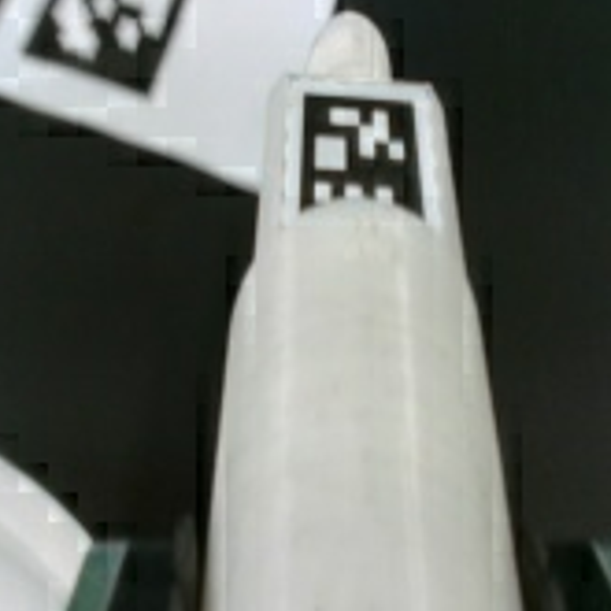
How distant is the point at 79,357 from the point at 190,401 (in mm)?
30

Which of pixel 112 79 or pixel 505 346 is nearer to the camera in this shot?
pixel 505 346

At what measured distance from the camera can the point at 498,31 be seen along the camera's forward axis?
19.3 centimetres

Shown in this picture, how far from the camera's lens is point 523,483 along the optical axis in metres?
0.136

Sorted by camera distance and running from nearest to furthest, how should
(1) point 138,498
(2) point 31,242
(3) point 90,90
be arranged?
1. (1) point 138,498
2. (2) point 31,242
3. (3) point 90,90

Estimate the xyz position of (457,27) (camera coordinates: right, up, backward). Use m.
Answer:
(0.051, 0.053, -0.194)

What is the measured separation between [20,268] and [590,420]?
0.493 feet

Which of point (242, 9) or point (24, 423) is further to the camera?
point (242, 9)

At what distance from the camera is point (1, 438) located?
0.144 meters

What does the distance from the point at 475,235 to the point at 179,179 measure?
0.282 ft

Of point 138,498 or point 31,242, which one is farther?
point 31,242

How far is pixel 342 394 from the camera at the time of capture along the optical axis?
0.079m

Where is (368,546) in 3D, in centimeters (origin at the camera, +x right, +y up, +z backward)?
(0.8, -1.6, -7.0)

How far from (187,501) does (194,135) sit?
6.9 centimetres

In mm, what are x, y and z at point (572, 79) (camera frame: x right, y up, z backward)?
(85, 41, -184)

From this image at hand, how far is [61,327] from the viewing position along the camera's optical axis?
155mm

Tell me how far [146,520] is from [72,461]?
21 millimetres

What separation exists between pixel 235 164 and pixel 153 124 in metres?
0.028

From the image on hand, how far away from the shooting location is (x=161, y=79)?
18.8 centimetres

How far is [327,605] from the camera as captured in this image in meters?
0.068

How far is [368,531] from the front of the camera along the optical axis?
0.071 metres

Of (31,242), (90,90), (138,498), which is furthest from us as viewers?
(90,90)

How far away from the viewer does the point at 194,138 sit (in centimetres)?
17.8
